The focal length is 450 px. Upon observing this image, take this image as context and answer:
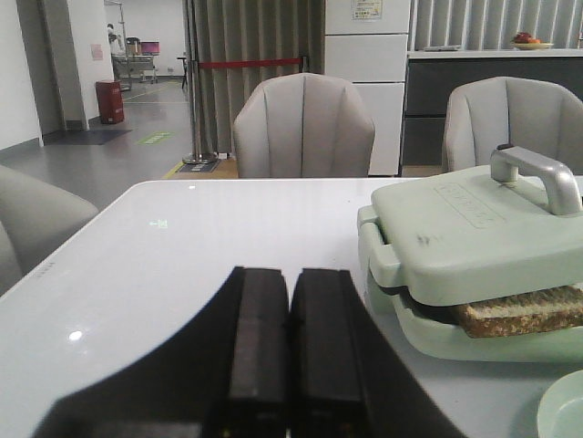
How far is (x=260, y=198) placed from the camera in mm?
835

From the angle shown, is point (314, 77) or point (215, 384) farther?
point (314, 77)

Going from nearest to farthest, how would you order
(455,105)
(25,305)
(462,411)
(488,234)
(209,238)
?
1. (462,411)
2. (488,234)
3. (25,305)
4. (209,238)
5. (455,105)

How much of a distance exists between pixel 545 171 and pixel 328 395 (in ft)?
1.245

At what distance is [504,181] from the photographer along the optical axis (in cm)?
47.8

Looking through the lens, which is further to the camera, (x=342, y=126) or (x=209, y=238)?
(x=342, y=126)

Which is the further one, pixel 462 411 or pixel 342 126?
pixel 342 126

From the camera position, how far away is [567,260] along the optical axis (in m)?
0.334

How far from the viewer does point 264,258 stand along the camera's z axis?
60.1 centimetres

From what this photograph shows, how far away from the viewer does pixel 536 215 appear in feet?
1.259

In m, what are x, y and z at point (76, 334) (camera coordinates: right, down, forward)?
(-0.215, 0.135, 0.449)

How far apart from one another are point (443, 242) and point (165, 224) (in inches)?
18.75

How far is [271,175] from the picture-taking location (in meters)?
1.657

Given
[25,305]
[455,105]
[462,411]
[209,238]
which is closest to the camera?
[462,411]

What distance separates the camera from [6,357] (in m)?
0.416

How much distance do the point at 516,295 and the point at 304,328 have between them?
318 millimetres

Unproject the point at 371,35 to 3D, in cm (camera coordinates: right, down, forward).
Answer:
(55.2, -114.2, 313.9)

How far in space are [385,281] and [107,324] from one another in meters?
0.288

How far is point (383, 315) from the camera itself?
0.457m

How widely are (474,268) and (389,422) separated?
301 mm

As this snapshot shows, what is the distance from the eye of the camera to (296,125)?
1.623 meters

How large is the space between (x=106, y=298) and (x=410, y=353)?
1.100ft

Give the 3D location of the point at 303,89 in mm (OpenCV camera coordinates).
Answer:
(42, -394, 1620)
